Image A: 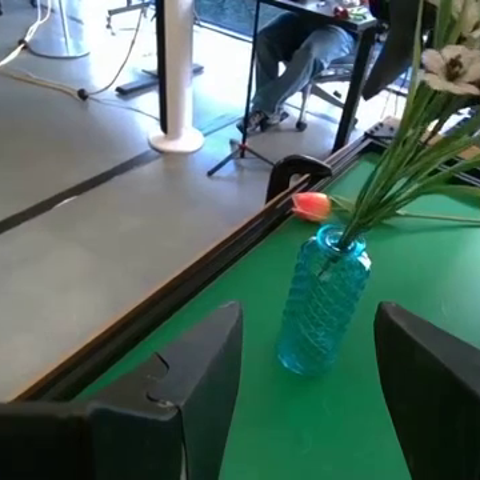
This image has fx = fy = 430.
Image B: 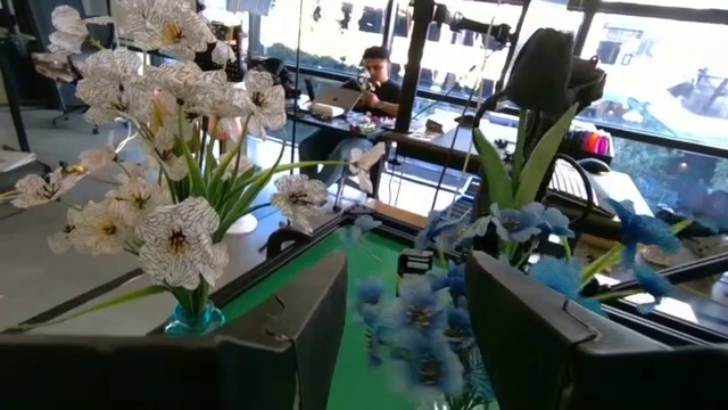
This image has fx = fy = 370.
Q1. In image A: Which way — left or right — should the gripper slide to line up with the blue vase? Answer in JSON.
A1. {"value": "right"}

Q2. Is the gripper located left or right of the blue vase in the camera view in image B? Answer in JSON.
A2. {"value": "right"}

